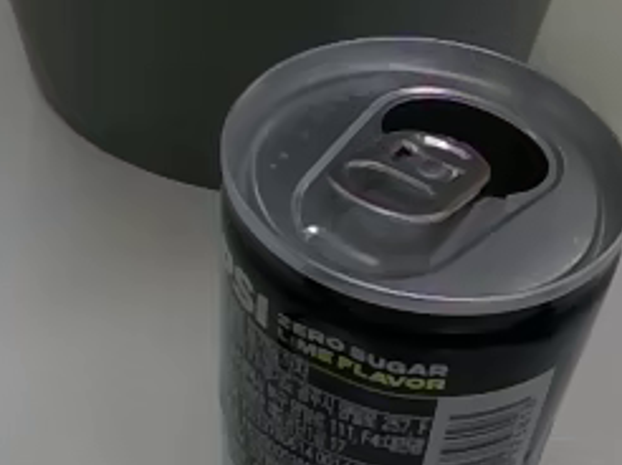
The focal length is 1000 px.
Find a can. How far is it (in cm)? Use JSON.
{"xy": [410, 281], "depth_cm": 11.3}
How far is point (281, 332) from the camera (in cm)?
12.1
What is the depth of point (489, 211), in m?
0.124
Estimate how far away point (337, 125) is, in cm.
13.1
